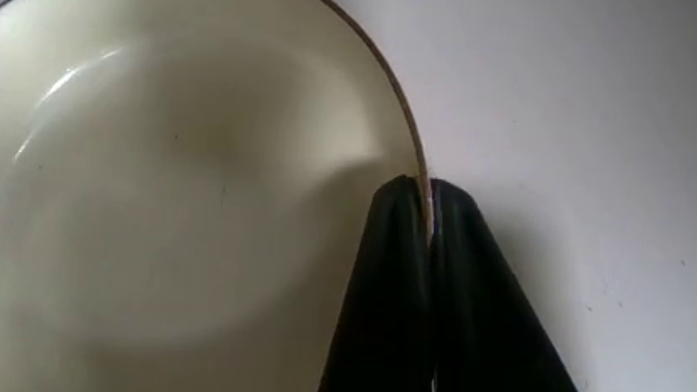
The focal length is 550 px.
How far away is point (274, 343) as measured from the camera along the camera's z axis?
0.161 m

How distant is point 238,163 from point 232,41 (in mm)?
36

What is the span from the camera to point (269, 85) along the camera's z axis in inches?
6.50

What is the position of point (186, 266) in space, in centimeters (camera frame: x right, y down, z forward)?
(-4.8, 2.1, 16.8)

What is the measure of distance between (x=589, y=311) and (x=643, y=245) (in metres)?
0.024

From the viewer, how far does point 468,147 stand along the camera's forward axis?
165 mm

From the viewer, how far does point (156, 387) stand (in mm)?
163

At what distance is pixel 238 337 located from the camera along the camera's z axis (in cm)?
16.3

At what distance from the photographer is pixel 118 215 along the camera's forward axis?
0.172 m

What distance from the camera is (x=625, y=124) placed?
0.157 meters

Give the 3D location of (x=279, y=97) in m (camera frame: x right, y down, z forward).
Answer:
(-0.020, -0.029, 0.164)

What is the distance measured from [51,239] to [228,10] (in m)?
0.088

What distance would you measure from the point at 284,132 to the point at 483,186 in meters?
0.061

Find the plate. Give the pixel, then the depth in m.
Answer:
(132, 213), 0.172 m

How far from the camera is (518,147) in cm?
16.2
